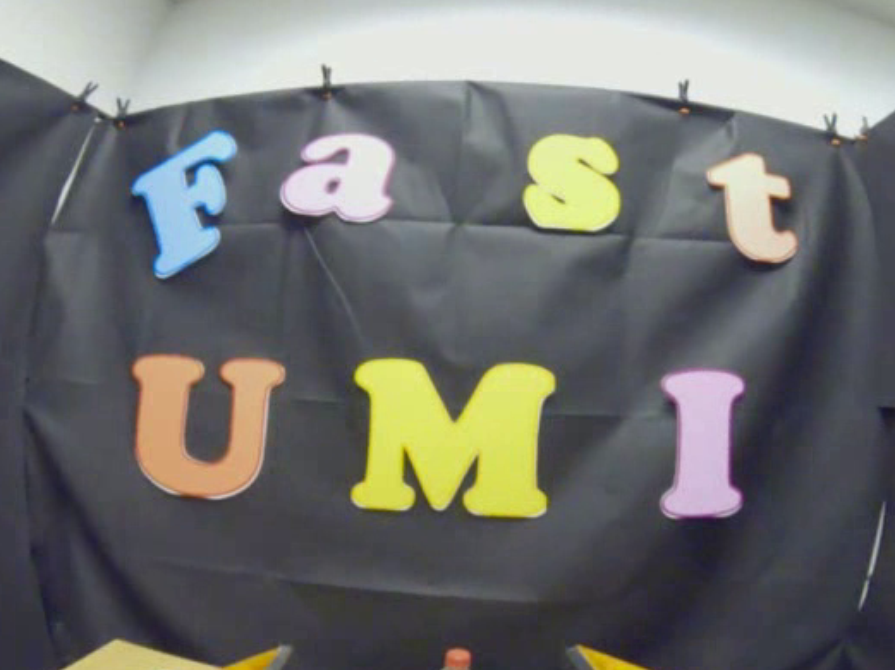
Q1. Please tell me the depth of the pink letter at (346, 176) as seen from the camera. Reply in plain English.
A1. Looking through the camera, the pink letter at (346, 176) is about 1.01 m away.

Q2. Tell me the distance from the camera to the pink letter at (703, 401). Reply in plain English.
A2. The image puts the pink letter at (703, 401) at a depth of 0.93 m.

